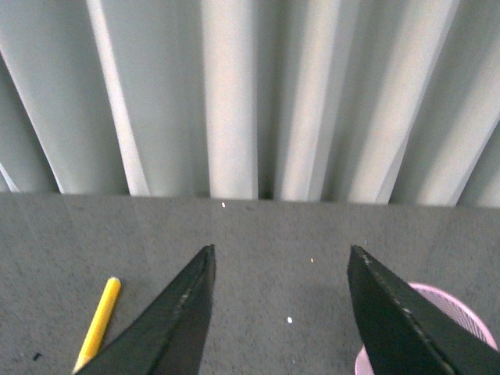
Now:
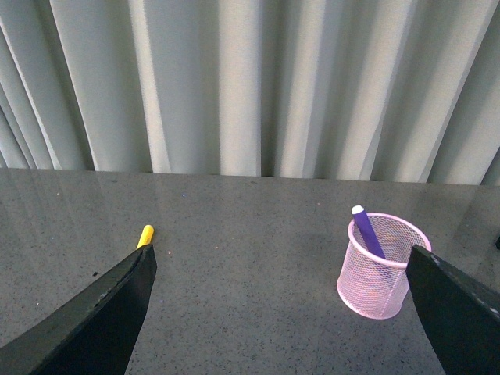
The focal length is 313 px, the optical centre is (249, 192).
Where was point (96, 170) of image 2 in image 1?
[61, 193]
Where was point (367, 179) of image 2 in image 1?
[386, 202]
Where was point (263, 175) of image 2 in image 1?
[261, 197]
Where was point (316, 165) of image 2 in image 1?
[324, 185]
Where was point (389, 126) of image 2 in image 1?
[413, 140]
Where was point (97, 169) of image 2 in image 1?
[62, 192]
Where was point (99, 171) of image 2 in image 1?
[65, 194]
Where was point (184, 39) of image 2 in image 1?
[158, 35]
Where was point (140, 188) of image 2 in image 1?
[111, 218]
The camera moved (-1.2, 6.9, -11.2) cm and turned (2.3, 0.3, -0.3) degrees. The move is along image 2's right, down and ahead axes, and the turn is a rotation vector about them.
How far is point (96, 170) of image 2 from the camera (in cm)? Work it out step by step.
Same point in image 1: (61, 193)
Lens distortion: small
Without the rotation = (61, 193) rotated by (-2.3, -0.3, 0.3) degrees = (59, 205)
Parallax in x = 59 - 96 = -37 px
Pixels from centre = 59 - 249 = -190 px
Depth = (focal length · move right - pixels from centre · move ahead) / parallax = (313 · (-1.2) - (-190) · (-11.2)) / (-37) = (-375.6 - 2128) / (-37) = -2503.6 / (-37) = 67.7 cm
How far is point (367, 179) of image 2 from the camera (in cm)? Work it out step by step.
Same point in image 1: (386, 202)
Lens distortion: small
Without the rotation = (386, 202) rotated by (-2.3, -0.3, 0.3) degrees = (384, 215)
Parallax in y = 215 - 179 = 36 px
Pixels from centre = 215 - 192 = 23 px
Depth = (focal length · move down - pixels from centre · move ahead) / parallax = (313 · 6.9 - 23 · (-11.2)) / 36 = (2159.7 - (-257.6)) / 36 = 2417.3 / 36 = 67.1 cm
